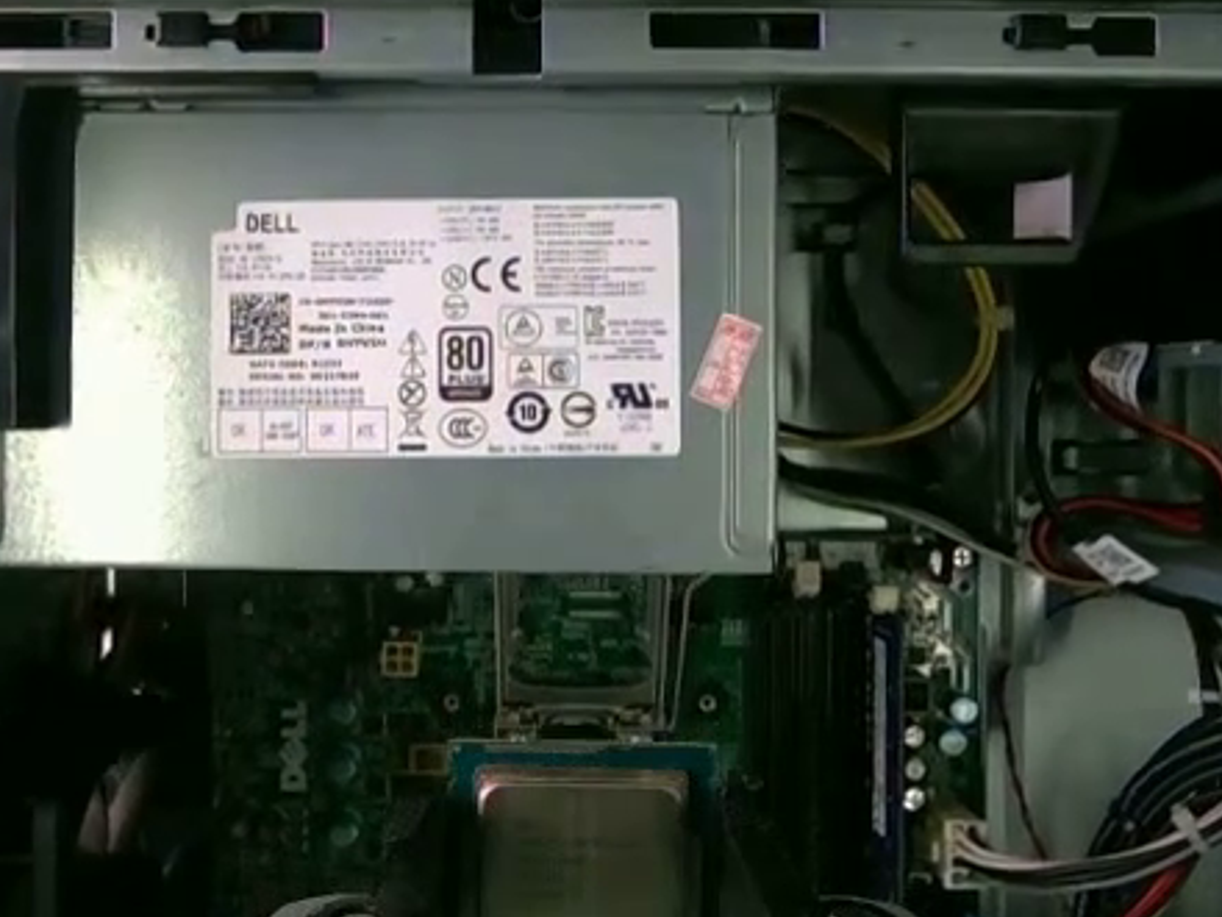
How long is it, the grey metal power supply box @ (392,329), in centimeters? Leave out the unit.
11.6

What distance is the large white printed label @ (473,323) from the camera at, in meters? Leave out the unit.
0.182

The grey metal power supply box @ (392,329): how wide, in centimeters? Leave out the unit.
7.9

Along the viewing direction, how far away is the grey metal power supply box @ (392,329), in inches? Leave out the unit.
7.2

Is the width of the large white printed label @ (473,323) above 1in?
yep

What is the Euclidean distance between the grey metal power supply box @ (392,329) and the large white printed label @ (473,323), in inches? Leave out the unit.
0.5

